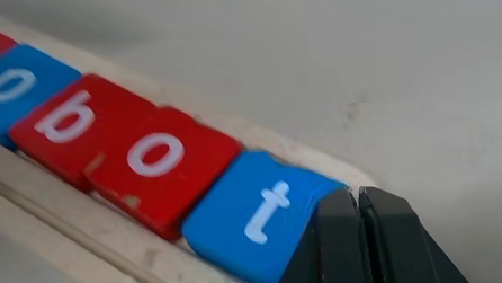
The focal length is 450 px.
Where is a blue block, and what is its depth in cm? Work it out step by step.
Pixel: (245, 227)
Opposite edges: (221, 266), (290, 165)
Size in the image = √((290 - 221)² + (266 - 165)²) = 122 px
Physical size ≈ 3.0 cm
Distance from the camera = focal length × physical size / size in the image = 450 × 3.0 / 122 = 11.1 cm
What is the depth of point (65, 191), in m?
0.118
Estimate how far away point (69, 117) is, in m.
0.126
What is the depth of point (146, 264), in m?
0.105
